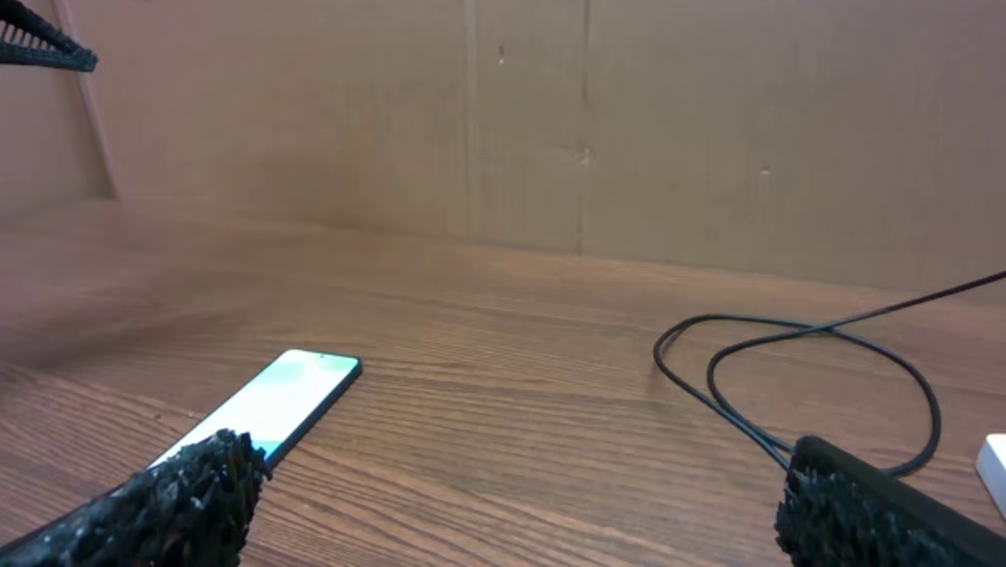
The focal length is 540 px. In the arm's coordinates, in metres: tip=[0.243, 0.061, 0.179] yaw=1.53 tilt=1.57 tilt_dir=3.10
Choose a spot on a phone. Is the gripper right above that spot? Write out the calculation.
Phone: pixel (276, 407)
Where the gripper would land: below the image
Offset right in the image ≈ -0.186 m
Offset up in the image ≈ 0.243 m
Image right, in the arm's axes = (cos(yaw), sin(yaw)) = (cos(1.53), sin(1.53)) = (0.041, 0.999)
Image up, in the arm's axes = (-sin(yaw), cos(yaw)) = (-0.999, 0.041)
Move = offset right * image right + offset up * image up = -0.186 * (0.041, 0.999) + 0.243 * (-0.999, 0.041) = (-0.250, -0.176) m
Target = tip + move = (0.243, 0.061) + (-0.250, -0.176) = (-0.007, -0.115) m
Distance to move = sqrt((-0.250)^2 + (-0.176)^2) = 0.306 m
Lined up (within 0.02 m)? 0.306 >= 0.02, so no
